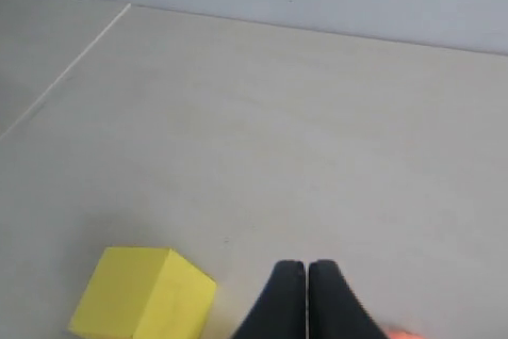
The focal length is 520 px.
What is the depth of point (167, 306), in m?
0.345
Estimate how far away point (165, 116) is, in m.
0.561
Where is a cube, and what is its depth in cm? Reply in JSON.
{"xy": [146, 301], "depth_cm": 33.3}
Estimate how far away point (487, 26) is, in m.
0.398
